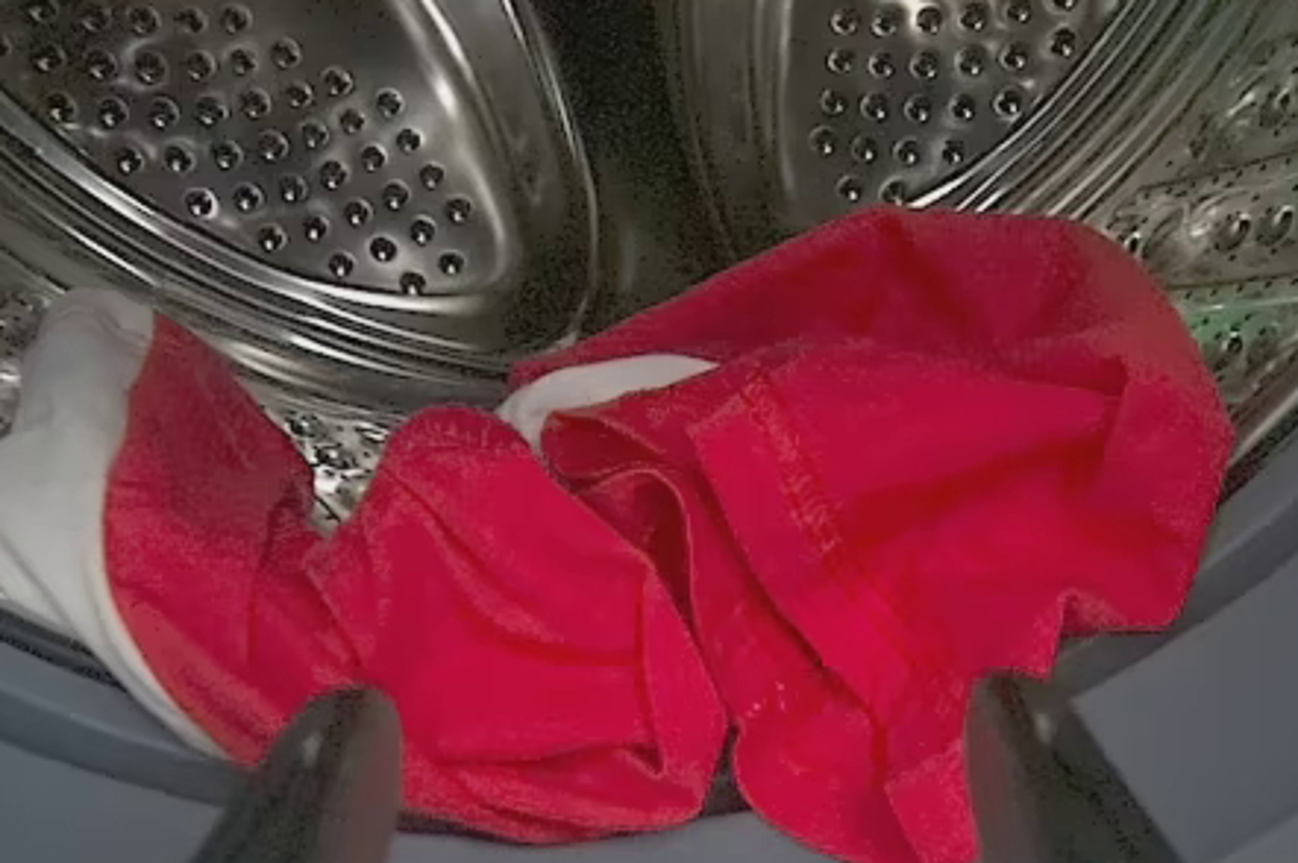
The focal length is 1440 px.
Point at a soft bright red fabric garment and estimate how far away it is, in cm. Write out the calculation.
Pixel: (811, 535)
Endpoints: (121, 432), (1187, 587)
Span in pixels = √((1187 − 121)² + (587 − 432)²) = 1077 px
Physical span ≈ 19.9 cm
Distance from the camera = focal length × physical span ÷ span in pixels = 1440 × 19.9 ÷ 1077 = 26.6 cm
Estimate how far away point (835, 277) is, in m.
0.325
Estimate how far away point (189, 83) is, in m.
0.496
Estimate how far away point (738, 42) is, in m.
0.487
